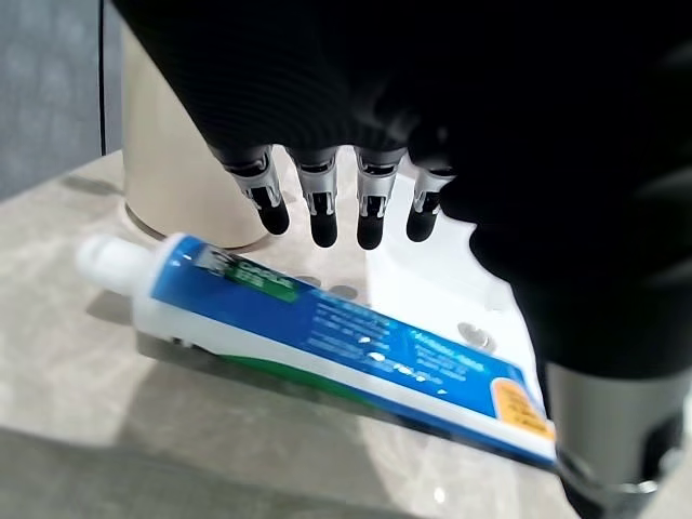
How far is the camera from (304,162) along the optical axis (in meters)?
0.127

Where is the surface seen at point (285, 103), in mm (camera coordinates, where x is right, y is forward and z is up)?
(-14, 72, 37)

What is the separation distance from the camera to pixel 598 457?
0.072m

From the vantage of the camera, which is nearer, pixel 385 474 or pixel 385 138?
pixel 385 138

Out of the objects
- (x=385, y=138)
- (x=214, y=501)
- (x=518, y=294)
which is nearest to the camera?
(x=518, y=294)

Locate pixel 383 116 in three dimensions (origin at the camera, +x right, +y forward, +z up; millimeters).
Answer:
(6, 65, 31)

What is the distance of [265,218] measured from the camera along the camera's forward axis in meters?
0.168

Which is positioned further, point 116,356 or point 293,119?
point 116,356

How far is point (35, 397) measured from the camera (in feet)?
0.452

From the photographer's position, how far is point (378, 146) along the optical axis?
91 millimetres

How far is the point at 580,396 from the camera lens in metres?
0.066

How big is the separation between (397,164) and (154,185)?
15.5cm

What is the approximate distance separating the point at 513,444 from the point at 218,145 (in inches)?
7.59

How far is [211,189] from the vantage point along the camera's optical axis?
0.679 ft

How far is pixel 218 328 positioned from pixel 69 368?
0.217 feet

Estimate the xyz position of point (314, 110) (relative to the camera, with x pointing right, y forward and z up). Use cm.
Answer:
(-0.8, 7.3, 3.6)

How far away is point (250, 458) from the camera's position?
0.148m

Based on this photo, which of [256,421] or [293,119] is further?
[256,421]

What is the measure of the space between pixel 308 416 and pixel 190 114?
134 millimetres

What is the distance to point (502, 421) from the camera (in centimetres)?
17.8

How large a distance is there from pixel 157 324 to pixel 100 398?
38mm

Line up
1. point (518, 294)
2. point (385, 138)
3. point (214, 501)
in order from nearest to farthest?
point (518, 294) < point (385, 138) < point (214, 501)

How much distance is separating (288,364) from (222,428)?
39mm
